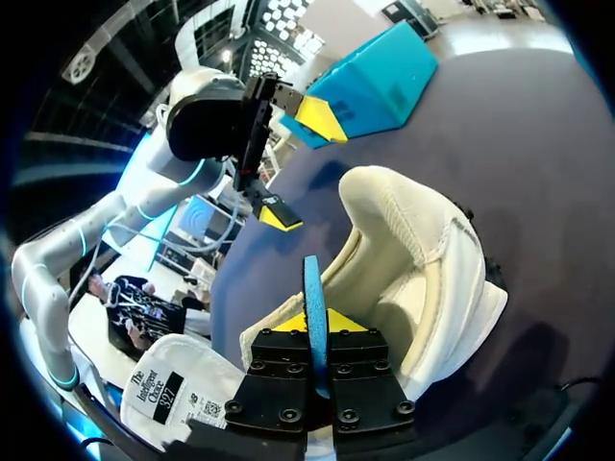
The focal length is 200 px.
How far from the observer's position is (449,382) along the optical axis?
0.091 metres

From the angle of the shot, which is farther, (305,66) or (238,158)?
(305,66)

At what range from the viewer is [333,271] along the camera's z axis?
12.5 centimetres

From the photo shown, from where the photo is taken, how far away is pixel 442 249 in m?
0.065

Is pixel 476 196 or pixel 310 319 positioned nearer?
pixel 310 319

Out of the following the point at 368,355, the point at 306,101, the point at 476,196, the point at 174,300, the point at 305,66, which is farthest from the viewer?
the point at 305,66

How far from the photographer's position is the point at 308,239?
33.0 cm

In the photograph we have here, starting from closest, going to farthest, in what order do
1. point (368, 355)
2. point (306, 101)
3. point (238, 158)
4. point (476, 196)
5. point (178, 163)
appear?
point (368, 355) < point (306, 101) < point (476, 196) < point (238, 158) < point (178, 163)

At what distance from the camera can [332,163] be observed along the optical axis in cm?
41.7

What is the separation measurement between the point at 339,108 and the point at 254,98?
0.240m

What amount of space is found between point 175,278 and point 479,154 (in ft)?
15.599

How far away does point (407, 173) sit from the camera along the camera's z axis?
0.756 feet

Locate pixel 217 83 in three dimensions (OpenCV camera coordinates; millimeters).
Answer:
(-129, -191, 174)

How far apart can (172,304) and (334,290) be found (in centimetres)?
152.8

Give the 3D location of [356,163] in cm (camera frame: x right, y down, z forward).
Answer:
(6.3, -12.7, 33.7)

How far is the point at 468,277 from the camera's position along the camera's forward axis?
0.218 ft

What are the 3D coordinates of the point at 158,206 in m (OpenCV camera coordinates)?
(-0.363, -0.065, 0.340)

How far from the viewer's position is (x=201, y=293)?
3404 mm

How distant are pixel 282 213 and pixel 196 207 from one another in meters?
3.029

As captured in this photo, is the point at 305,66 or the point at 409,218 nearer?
the point at 409,218

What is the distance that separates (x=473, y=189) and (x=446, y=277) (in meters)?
0.144

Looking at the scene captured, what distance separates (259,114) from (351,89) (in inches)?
7.86

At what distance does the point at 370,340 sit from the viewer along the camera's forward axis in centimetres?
7.5
